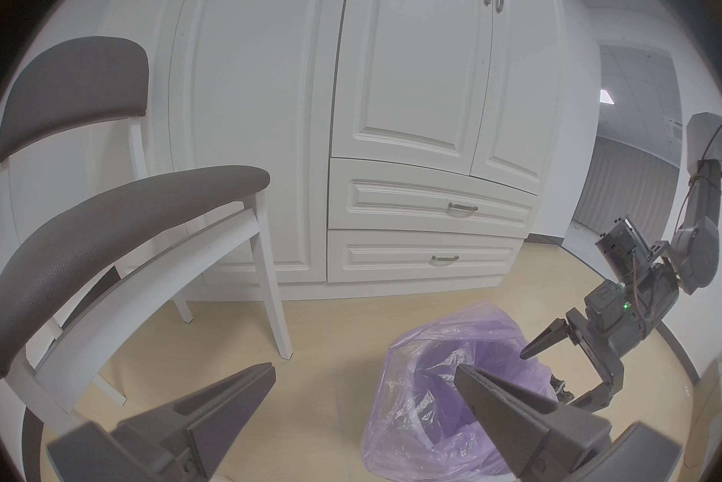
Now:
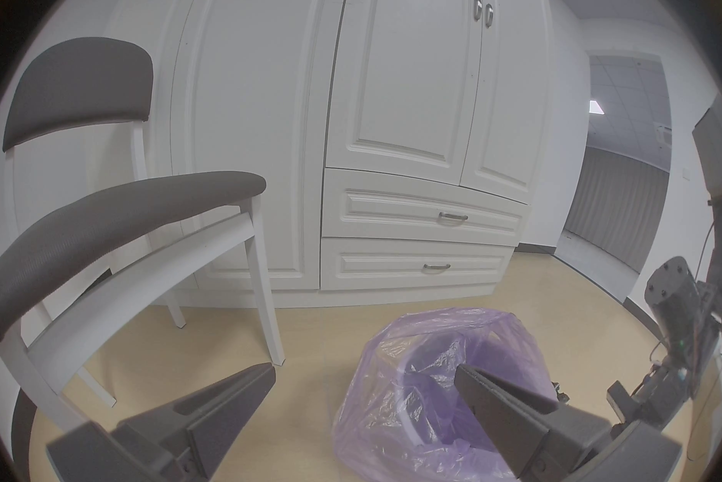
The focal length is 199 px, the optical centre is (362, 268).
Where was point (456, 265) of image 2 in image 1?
[465, 257]
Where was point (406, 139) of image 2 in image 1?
[414, 127]
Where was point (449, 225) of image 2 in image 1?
[458, 216]
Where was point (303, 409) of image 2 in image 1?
[312, 402]
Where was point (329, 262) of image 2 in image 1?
[336, 254]
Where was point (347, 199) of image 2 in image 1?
[354, 189]
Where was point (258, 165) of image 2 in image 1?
[262, 157]
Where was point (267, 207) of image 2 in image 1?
[272, 201]
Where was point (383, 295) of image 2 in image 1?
[391, 287]
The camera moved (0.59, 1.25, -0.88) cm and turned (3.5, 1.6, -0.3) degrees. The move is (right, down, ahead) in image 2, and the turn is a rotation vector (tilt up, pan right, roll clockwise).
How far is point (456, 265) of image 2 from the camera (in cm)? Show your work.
In image 1: (465, 257)
Lens distortion: too large to triangulate
Estimated depth ≈ 70.3 cm
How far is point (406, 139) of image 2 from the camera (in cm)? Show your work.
In image 1: (414, 127)
Lens distortion: too large to triangulate
Estimated depth ≈ 45.1 cm
